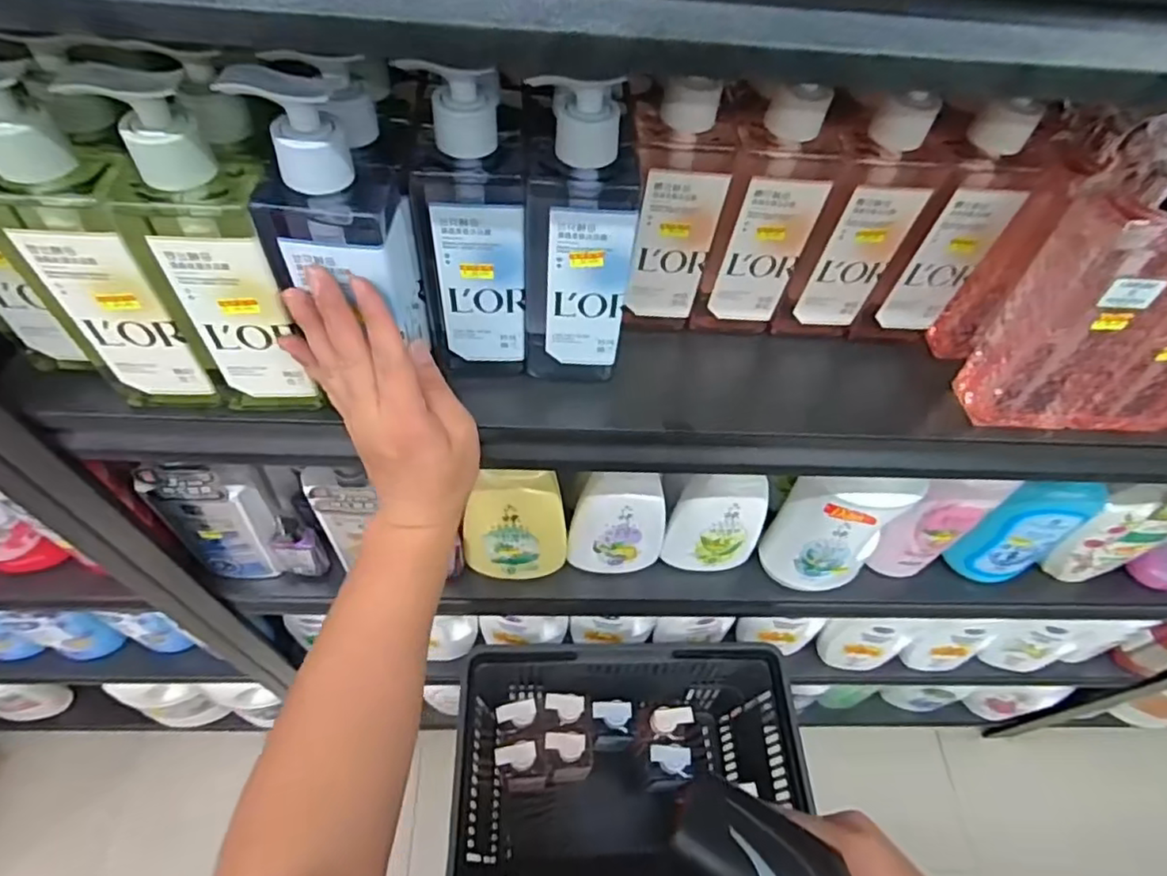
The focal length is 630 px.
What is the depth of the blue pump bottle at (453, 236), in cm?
41.4
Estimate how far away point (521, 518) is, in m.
0.651
